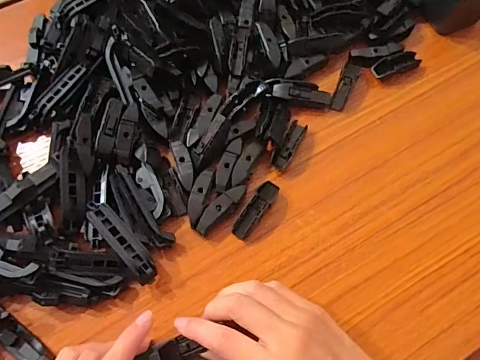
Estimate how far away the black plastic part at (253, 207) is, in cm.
33.9
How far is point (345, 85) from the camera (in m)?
0.39
